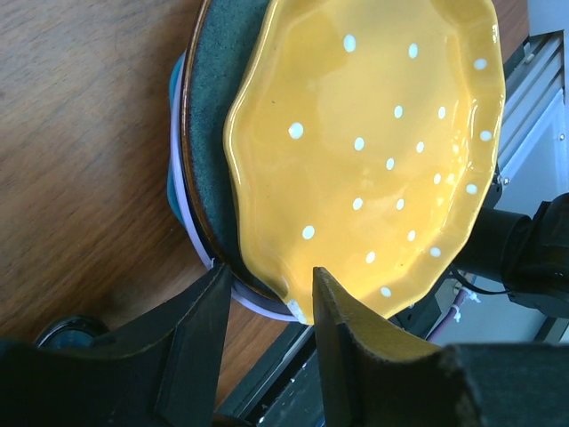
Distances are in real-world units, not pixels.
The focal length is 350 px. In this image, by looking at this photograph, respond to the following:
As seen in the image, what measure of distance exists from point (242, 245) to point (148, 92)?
86 mm

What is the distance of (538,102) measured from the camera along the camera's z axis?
1.386 ft

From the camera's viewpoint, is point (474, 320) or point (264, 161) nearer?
point (264, 161)

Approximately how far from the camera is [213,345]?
107 millimetres

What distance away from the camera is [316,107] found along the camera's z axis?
15.5cm

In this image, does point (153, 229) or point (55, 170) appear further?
point (153, 229)

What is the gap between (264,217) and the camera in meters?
0.154

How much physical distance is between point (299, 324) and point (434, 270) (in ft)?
0.338

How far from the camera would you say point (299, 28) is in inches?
5.47

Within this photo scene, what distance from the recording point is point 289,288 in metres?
0.162

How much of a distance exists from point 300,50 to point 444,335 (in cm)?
35.3

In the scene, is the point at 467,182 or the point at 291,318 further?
the point at 467,182

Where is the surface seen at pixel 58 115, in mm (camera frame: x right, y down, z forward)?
(-96, -42, 141)

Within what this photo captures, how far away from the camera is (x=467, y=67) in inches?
7.99

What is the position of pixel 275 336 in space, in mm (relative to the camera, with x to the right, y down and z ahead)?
(-11, 84, 241)

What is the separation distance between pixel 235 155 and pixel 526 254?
0.786 ft

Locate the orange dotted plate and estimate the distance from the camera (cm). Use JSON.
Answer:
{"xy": [373, 151], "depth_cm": 18.3}

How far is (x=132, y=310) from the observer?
0.177m
